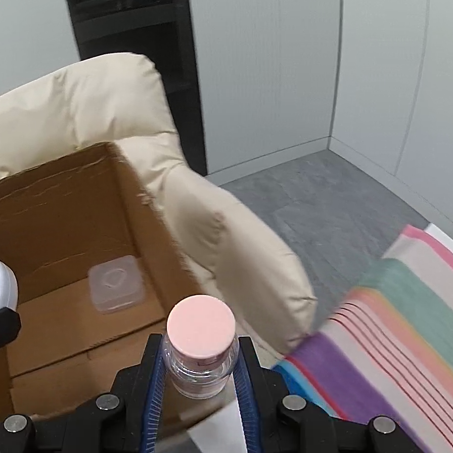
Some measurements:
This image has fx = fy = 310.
How much is the width of the pink lid seen at (x=201, y=326)?
Answer: 2.0 cm
From this vantage point, how far off is the striped cloth seen at (x=410, y=348)?
1. 14.0 cm 2. 45.5 cm 3. 20.7 cm 4. 30.7 cm
Answer: 4
Compare the depth of the cardboard box seen at (x=64, y=216) and the pink lid seen at (x=201, y=326). Which is farther?
1. the pink lid 2. the cardboard box
Answer: 2
